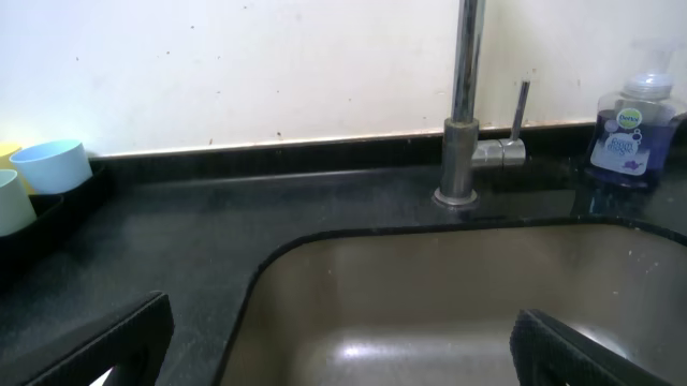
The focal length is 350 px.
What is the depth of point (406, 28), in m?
0.423
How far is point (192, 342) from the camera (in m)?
0.276
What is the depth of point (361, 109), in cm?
47.2
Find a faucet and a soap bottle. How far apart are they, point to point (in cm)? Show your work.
Faucet: pixel (468, 153), depth ~ 38.5 cm
Soap bottle: pixel (640, 117), depth ~ 39.9 cm
Difference in the image plane ~ 20.7 cm
Depth difference = 39.9 - 38.5 = 1.4 cm
Distance = sqrt(difference in the image plane**2 + depth difference**2) = sqrt(20.7**2 + 1.4**2) = 20.7 cm
